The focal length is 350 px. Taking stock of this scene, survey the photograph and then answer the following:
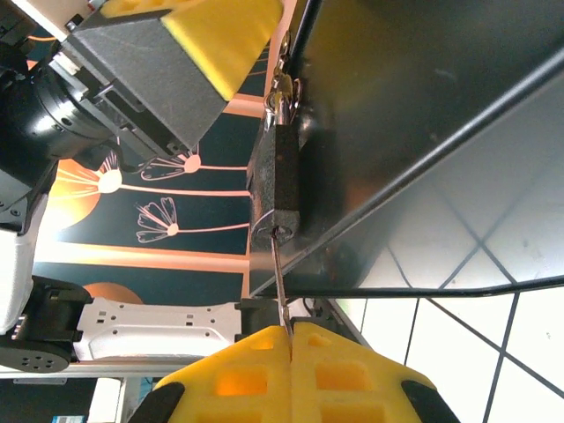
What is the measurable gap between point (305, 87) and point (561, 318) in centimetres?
20.4

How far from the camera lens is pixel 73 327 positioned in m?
0.406

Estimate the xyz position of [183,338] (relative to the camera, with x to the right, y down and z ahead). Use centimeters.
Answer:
(-12.2, 15.4, 43.2)

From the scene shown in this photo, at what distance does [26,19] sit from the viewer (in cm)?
19.4

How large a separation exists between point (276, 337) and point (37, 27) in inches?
9.02

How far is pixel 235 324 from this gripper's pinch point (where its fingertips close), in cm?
38.6

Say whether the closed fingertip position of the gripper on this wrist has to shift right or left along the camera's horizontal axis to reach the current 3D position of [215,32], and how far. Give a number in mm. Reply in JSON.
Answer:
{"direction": "left", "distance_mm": 24}

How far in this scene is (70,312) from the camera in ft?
1.355

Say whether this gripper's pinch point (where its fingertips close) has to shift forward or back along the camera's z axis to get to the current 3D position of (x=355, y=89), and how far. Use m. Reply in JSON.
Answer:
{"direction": "back", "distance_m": 0.020}

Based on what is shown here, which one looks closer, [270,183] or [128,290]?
[270,183]

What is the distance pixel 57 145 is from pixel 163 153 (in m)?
0.107

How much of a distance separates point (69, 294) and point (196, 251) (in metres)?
0.355

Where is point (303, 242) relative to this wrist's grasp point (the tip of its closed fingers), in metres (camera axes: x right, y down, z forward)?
(0.004, -0.027, 0.005)

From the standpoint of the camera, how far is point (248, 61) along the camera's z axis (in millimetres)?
125

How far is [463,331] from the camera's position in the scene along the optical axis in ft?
0.888

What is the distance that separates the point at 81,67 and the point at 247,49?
77 mm

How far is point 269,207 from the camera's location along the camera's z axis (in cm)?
9.7

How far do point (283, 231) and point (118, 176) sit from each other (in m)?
0.699

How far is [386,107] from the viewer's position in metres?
0.061

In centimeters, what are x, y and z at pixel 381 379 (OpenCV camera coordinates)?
(1.8, 3.0, 6.3)

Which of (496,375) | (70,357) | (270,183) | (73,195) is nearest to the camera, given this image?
(270,183)

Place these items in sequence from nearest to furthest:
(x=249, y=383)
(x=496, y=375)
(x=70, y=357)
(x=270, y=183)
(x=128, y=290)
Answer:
1. (x=249, y=383)
2. (x=270, y=183)
3. (x=496, y=375)
4. (x=70, y=357)
5. (x=128, y=290)

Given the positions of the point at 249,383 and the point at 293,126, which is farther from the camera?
the point at 293,126

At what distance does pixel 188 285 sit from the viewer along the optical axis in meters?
0.782

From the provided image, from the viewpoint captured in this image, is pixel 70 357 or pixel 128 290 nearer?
pixel 70 357

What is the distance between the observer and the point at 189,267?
0.774 metres

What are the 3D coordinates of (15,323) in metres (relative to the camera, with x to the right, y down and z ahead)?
(-0.284, 0.116, 0.368)
